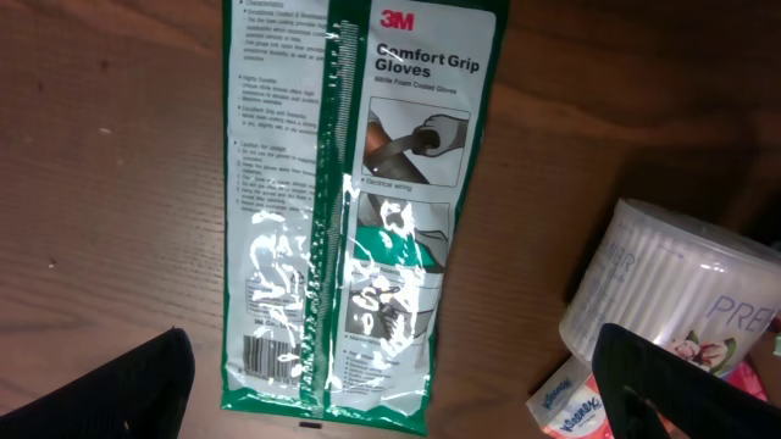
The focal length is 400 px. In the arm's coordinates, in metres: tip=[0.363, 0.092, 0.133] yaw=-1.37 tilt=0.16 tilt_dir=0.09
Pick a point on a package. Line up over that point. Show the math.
Package: at (348, 207)
Going straight down, the gripper lands at: (383, 224)
Error right in the image ~ -0.019 m
Error up in the image ~ 0.008 m
Image right, in the arm's axes = (cos(yaw), sin(yaw)) = (cos(-1.37), sin(-1.37)) = (0.199, -0.980)
Image up, in the arm's axes = (-sin(yaw), cos(yaw)) = (0.980, 0.199)
Move = error right * image right + error up * image up = -0.019 * (0.199, -0.980) + 0.008 * (0.980, 0.199) = (0.004, 0.020) m
Target = tip + move = (0.363, 0.092) + (0.004, 0.020) = (0.367, 0.112) m
Distance to move = sqrt(0.004**2 + 0.020**2) = 0.02040 m
Lined up before the move (within 0.02 m)? 0.02040 >= 0.02, so no
